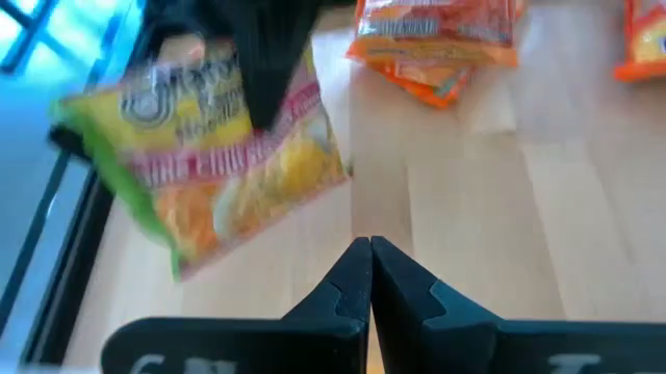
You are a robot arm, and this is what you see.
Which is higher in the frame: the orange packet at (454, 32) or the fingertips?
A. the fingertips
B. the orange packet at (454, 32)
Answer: B
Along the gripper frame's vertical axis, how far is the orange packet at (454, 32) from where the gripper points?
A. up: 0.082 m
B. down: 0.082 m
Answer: A
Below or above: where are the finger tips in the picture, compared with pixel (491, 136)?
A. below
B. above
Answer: A
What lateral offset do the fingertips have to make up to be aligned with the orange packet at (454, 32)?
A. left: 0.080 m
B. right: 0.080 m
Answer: B
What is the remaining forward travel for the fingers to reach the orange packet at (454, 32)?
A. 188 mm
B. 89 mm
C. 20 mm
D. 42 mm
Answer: A
